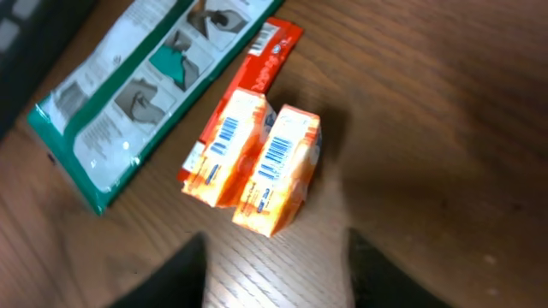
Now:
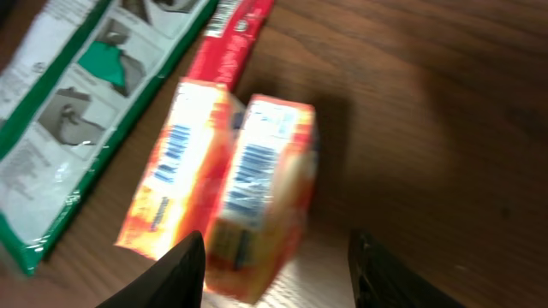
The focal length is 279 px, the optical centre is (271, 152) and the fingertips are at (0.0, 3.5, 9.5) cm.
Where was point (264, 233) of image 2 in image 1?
[279, 192]
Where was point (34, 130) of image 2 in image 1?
[111, 107]
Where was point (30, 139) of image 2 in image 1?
[108, 114]
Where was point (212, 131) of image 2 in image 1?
[253, 124]
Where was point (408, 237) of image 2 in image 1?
[375, 214]
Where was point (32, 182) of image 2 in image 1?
[108, 146]
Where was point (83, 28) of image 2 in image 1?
[154, 34]
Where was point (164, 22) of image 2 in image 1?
[218, 38]
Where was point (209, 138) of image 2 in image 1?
[250, 129]
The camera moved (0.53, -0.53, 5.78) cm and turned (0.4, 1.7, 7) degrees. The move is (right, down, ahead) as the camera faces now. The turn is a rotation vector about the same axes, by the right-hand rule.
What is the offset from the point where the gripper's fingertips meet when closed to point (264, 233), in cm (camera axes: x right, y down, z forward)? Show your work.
Same point in image 1: (279, 192)
Lens distortion: small
With the camera's turn undone = (279, 192) rotated by (-0.4, -1.7, -7) degrees = (276, 193)
Shift in y = 193 − 233 = -40 px
Pixels from centre = 193 − 152 = 41 px
Depth = (focal length × move down − pixels from centre × move ahead) ÷ shift = (279 × (-0.53) − 41 × 5.78) ÷ (-40) = (-147.87 − 236.98) ÷ (-40) = -384.85 ÷ (-40) = 9.6 cm
Right of the camera = (x − centre x) × depth ÷ focal length = (264 − 271) × 9.6 ÷ 279 = -0.2 cm
Down from the camera = (y − centre y) × depth ÷ focal length = (233 − 152) × 9.6 ÷ 279 = 2.8 cm
From the fingertips = (right, down, depth) − fingertips = (-0.2, 2.8, 9.6) − (0.0, 3.5, 9.5) = (-0.2, -0.7, 0.1) cm
Would the fingertips close on that exact spot? yes
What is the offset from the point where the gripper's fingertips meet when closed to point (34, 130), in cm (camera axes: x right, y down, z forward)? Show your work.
Same point in image 1: (111, 107)
Lens distortion: small
With the camera's turn undone = (111, 107) rotated by (-0.4, -1.7, -7) degrees = (96, 129)
Shift in x = 96 − 34 = 62 px
Pixels from centre = 96 − 271 = -175 px
Depth = (focal length × move right − pixels from centre × move ahead) ÷ shift = (279 × 0.53 − (-175) × 5.78) ÷ 62 = (147.87 − (-1011.5)) ÷ 62 = 1159.37 ÷ 62 = 18.7 cm
Right of the camera ≈ -16.1 cm
Down from the camera ≈ -1.5 cm
From the fingertips = (right, down, depth) − fingertips = (-16.1, -1.5, 18.7) − (0.0, 3.5, 9.5) = (-16.1, -5.0, 9.2) cm
Would the fingertips close on that exact spot? no
